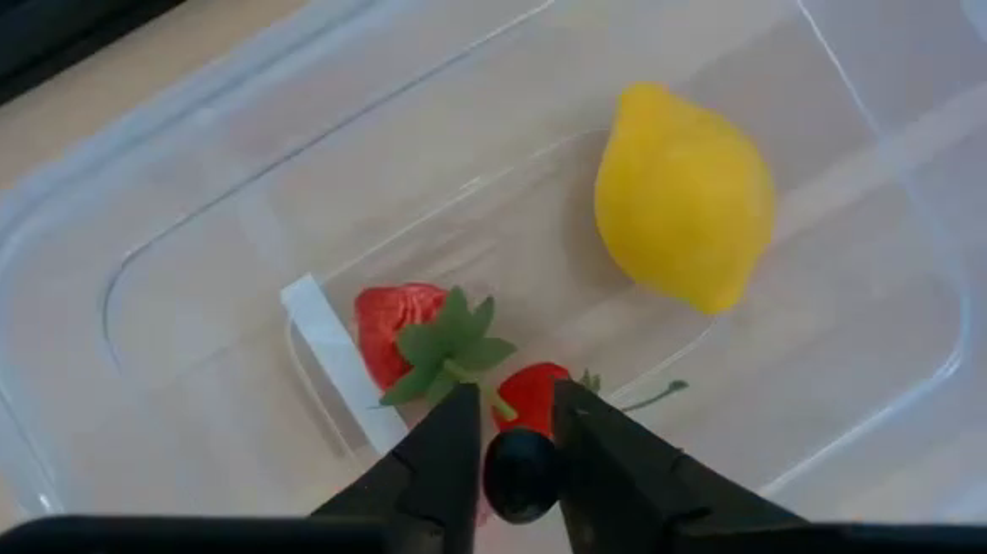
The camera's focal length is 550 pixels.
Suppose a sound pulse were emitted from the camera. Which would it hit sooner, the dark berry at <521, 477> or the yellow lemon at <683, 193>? The dark berry.
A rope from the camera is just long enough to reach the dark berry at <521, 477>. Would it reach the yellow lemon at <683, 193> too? No.
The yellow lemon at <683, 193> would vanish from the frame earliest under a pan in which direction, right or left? Left.
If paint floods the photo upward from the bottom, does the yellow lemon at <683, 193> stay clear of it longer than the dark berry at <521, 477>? Yes.
